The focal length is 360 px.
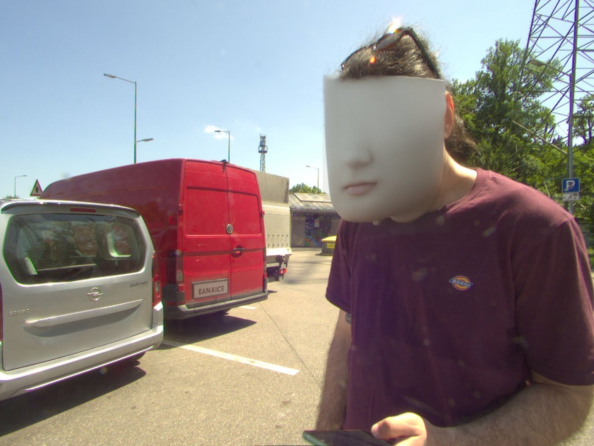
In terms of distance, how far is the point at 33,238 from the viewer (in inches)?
116

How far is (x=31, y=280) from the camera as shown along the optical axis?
2643 mm

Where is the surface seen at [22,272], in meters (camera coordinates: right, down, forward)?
(-2.40, 0.38, 2.62)

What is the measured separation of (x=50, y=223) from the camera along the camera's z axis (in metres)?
2.93

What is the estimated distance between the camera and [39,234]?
117 inches

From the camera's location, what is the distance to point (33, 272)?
2.77m

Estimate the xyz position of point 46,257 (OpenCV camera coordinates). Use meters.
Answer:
(-2.34, 0.27, 2.79)

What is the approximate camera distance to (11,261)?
250 centimetres

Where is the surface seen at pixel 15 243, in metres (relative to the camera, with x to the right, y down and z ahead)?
(-2.43, 0.15, 2.60)

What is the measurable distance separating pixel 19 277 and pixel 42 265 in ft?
1.12

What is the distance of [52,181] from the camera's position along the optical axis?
6.71 meters

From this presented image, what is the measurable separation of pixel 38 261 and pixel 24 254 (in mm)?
169

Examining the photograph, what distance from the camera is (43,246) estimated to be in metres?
3.02

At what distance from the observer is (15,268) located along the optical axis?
2528mm
